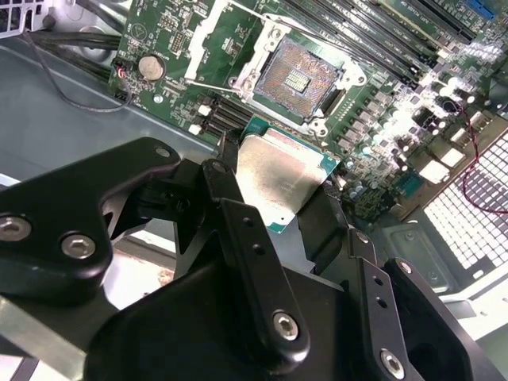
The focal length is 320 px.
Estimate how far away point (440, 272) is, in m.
0.24
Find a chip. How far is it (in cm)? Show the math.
Position in the image: (297, 81)
Edge pixels: (268, 63), (326, 96)
Size in the image = √((326 − 268)² + (96 − 63)²) = 67 px
Actual size ≈ 5.8 cm
Distance = focal length × actual size ÷ size in the image = 320 × 5.8 ÷ 67 = 27.7 cm
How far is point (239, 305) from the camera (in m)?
0.07
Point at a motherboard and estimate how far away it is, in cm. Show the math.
Position in the image: (375, 83)
Edge pixels: (145, 110), (496, 110)
Size in the image = 496 − 145 = 351 px
Actual size ≈ 31.3 cm
Distance = focal length × actual size ÷ size in the image = 320 × 31.3 ÷ 351 = 28.5 cm
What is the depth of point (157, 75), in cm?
26.3
